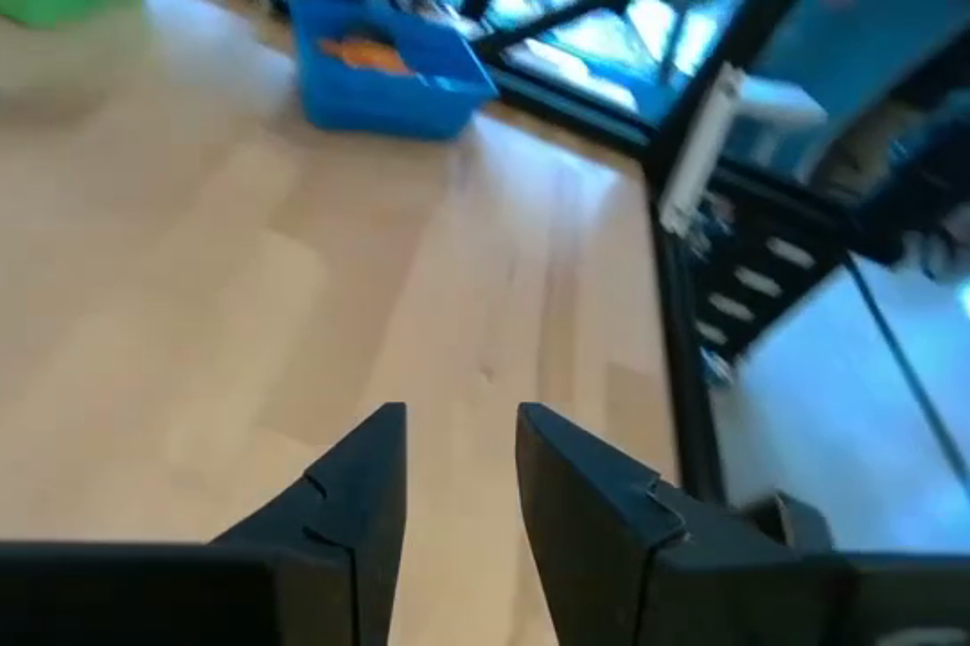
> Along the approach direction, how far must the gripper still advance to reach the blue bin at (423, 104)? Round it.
0.39m ahead.
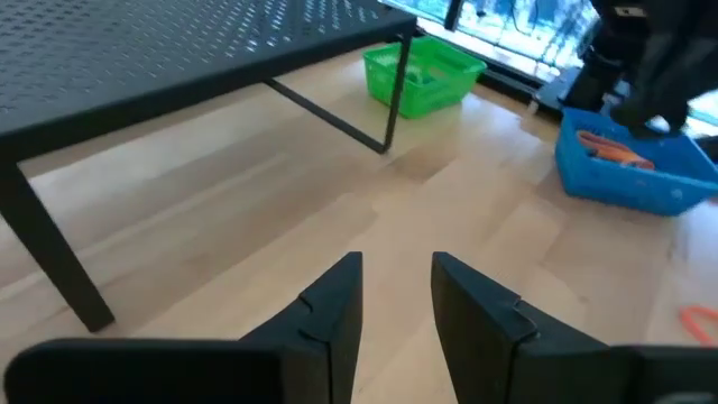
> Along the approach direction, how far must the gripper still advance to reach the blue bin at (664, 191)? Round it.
0.27m ahead.
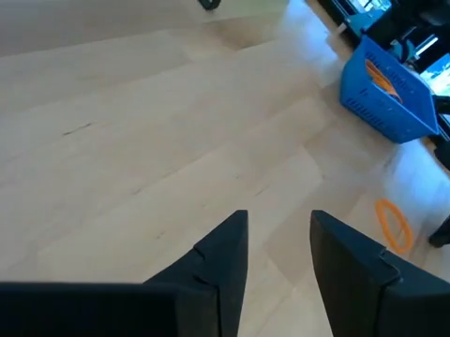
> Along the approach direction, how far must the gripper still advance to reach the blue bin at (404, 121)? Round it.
0.33m ahead.
